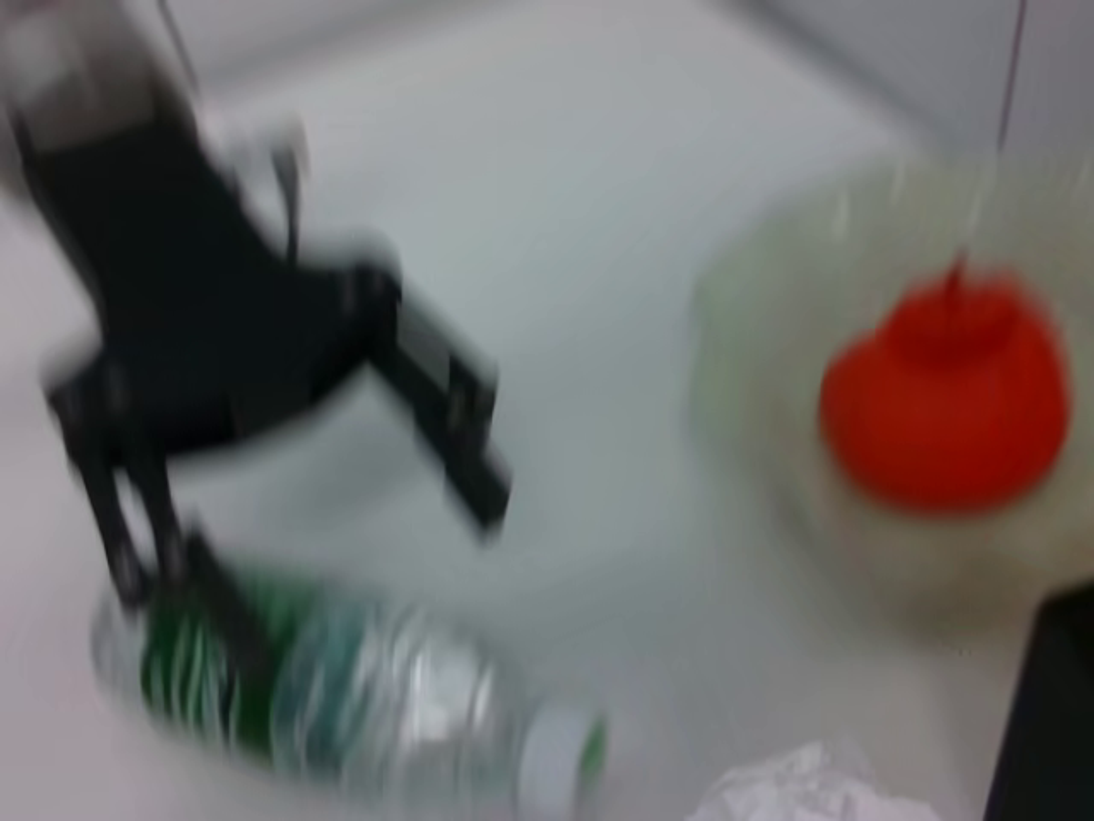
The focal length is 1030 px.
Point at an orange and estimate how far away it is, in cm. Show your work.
Position in the image: (941, 394)
Edges: (861, 488), (1048, 320)
Apparent span = sqrt((1048 - 861)**2 + (488 - 320)**2) = 251 px
True span ~ 8.7 cm
Distance = focal length * true span / apparent span = 1030 * 8.7 / 251 = 35.7 cm
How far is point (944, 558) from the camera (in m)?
0.348
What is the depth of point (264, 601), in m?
0.347
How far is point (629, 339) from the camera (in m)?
0.495
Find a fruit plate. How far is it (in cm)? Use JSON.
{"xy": [751, 342], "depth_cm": 42.5}
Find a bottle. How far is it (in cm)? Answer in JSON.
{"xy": [342, 702], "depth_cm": 32.4}
